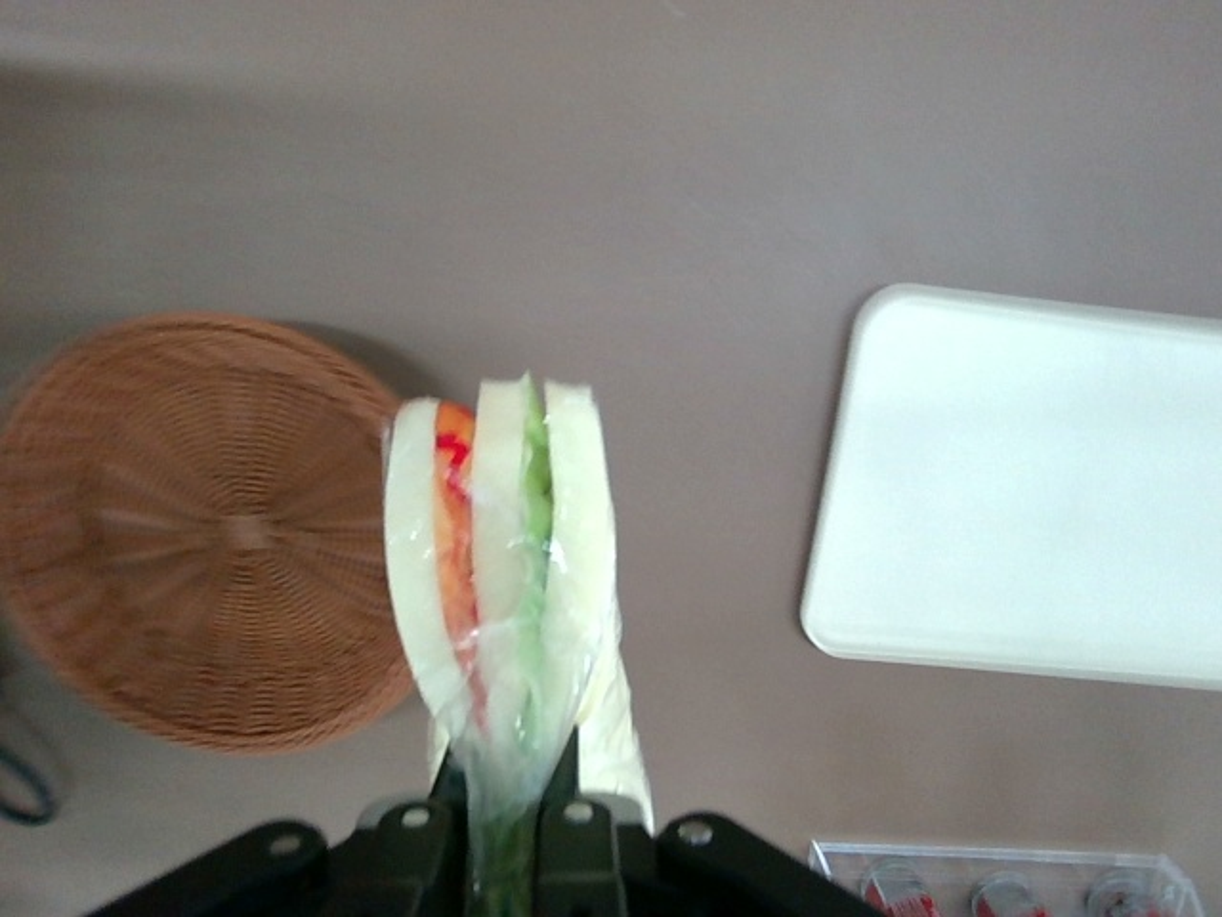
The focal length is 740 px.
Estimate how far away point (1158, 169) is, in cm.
47.8
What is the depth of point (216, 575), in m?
0.506
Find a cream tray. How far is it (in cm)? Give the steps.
Location: (1032, 490)
Edges: (1009, 670), (1041, 303)
Apparent size = sqrt((1041 - 1009)**2 + (670 - 303)**2) = 368 px
Physical size ~ 27.2 cm
Distance = focal length * physical size / apparent size = 740 * 27.2 / 368 = 54.7 cm
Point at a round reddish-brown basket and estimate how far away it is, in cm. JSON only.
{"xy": [191, 526], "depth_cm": 49.8}
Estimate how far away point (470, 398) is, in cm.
49.4
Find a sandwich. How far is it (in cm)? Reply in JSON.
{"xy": [499, 572], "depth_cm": 13.8}
